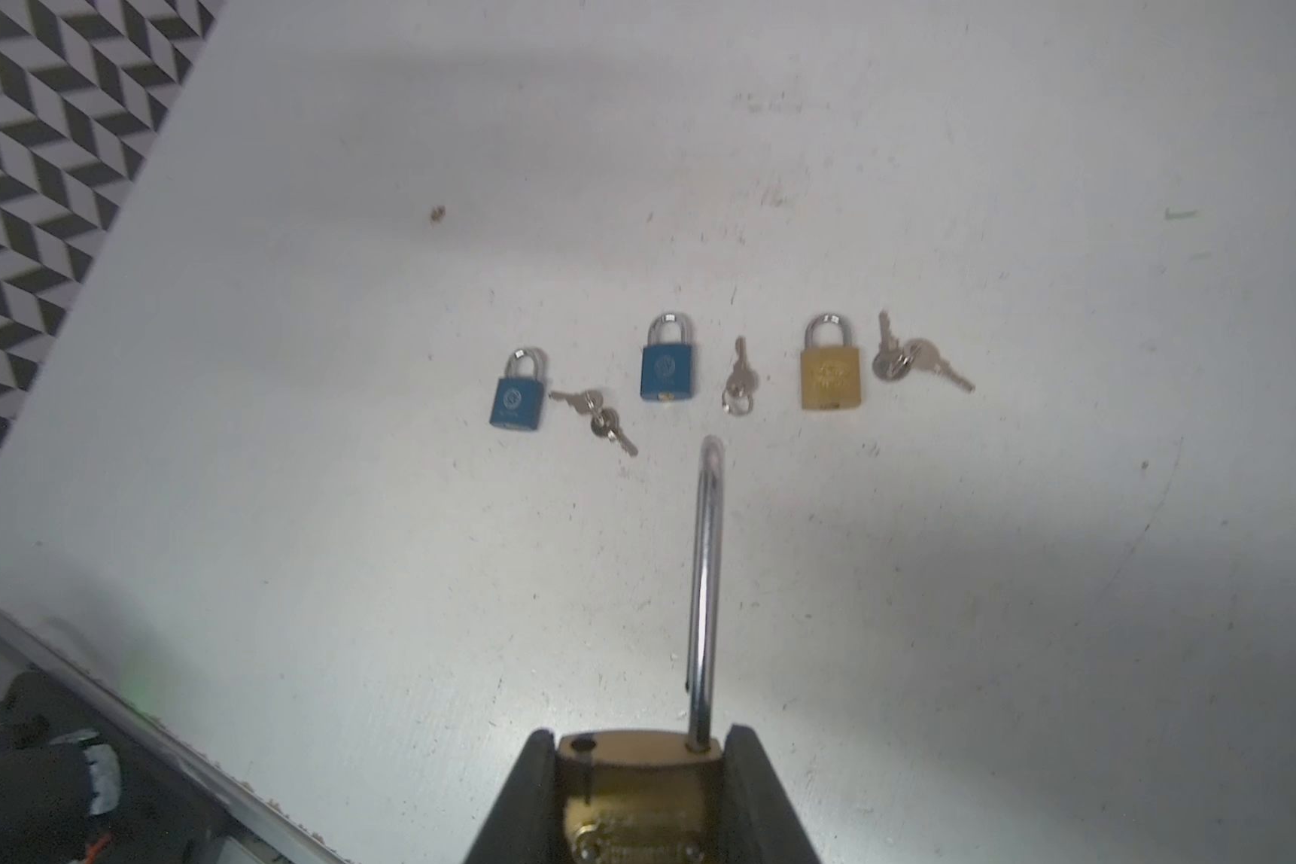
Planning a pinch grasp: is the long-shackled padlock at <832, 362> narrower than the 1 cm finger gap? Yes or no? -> no
